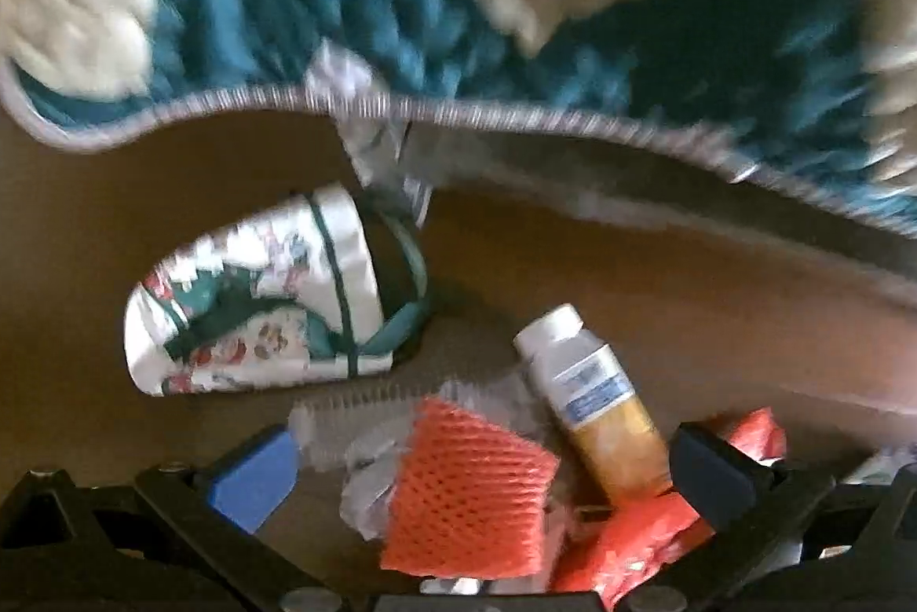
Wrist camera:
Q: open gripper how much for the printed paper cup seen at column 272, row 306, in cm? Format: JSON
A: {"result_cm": 11.8}
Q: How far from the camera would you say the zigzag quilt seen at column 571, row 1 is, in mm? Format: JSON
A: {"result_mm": 149}
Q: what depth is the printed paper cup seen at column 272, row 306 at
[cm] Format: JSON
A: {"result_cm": 39.2}
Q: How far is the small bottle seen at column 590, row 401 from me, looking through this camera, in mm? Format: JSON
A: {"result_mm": 342}
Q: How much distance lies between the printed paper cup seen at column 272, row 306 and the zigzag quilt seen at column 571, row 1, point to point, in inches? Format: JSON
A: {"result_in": 12.3}
